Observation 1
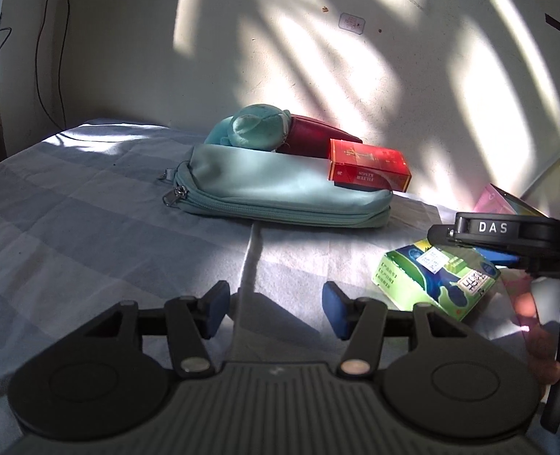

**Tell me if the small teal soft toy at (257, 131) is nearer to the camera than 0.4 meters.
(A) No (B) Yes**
(B) Yes

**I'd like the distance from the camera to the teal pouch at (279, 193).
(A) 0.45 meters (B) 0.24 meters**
(B) 0.24 meters

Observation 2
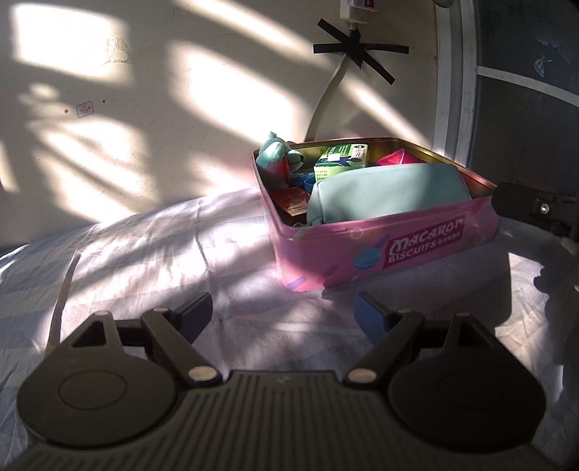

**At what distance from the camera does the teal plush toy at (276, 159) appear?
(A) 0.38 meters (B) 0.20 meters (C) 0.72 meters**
(A) 0.38 meters

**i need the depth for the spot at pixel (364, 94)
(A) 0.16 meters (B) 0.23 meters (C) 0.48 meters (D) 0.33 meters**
(C) 0.48 meters

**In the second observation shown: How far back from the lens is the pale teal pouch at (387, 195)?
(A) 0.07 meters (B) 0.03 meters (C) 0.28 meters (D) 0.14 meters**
(C) 0.28 meters

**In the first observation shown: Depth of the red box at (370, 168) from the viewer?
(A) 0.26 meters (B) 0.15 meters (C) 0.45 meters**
(A) 0.26 meters

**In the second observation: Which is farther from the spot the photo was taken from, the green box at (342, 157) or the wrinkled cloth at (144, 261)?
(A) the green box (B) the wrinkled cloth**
(A) the green box

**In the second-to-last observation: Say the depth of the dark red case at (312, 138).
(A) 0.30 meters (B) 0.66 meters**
(A) 0.30 meters

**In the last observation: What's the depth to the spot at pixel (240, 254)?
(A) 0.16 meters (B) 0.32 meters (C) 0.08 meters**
(B) 0.32 meters

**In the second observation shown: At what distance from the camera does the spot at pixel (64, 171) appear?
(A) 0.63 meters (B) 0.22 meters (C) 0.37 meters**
(C) 0.37 meters

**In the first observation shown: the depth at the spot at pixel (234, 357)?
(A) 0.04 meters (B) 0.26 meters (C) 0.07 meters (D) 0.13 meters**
(D) 0.13 meters

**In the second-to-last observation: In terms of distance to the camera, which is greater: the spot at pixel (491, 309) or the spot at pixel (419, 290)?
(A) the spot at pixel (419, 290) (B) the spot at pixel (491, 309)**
(B) the spot at pixel (491, 309)

